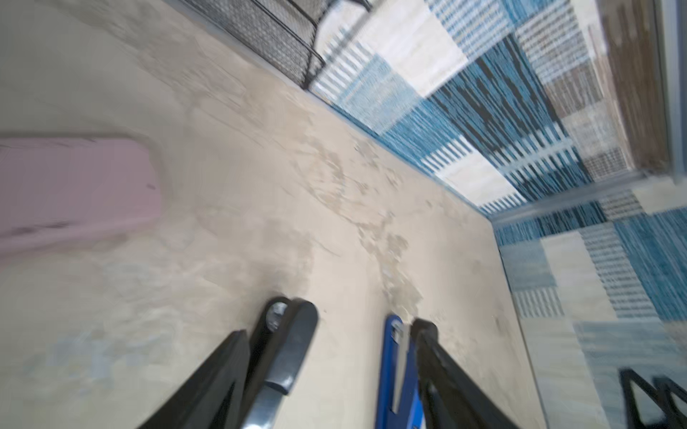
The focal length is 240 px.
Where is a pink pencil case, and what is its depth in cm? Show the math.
Location: (74, 189)
Edge pixels: (81, 137), (81, 240)
Size in the image = 240 − 137 = 103 px
Physical size ≈ 7.1 cm
Depth = focal length × physical size / size in the image = 240 × 7.1 / 103 = 16.5 cm
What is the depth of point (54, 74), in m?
0.201
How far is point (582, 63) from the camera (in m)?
0.388
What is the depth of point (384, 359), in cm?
31.6
